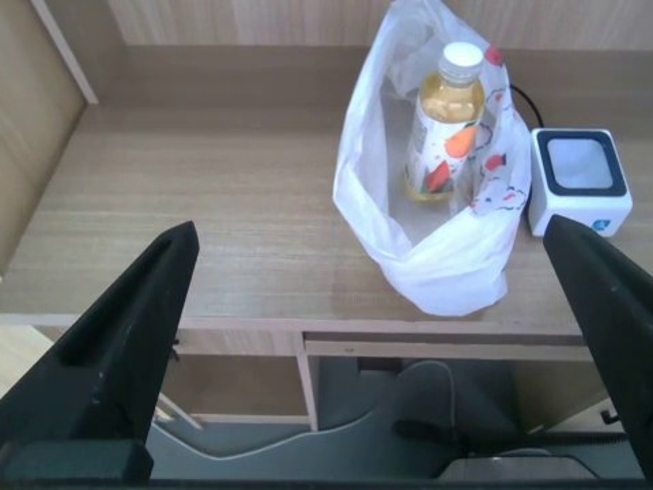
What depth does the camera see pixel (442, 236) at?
Measured from the camera, pixel (442, 236) is 37.8 centimetres away.
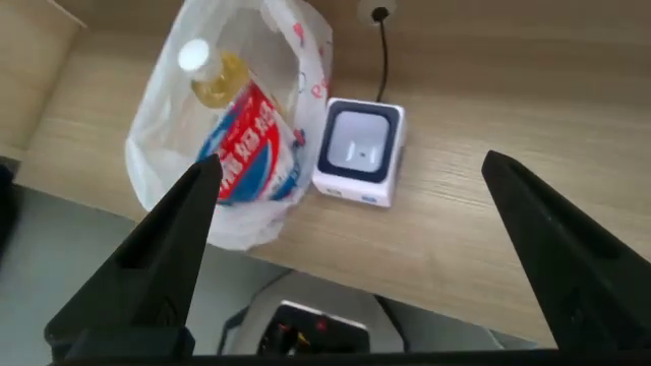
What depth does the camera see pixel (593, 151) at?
Measured from the camera, pixel (593, 151) is 38.1 centimetres away.
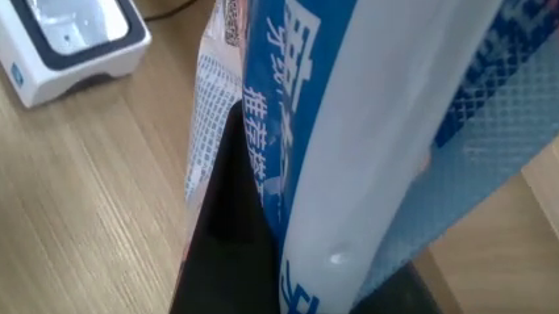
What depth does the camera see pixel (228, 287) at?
Measured from the camera, pixel (228, 287) is 7.1 centimetres away.
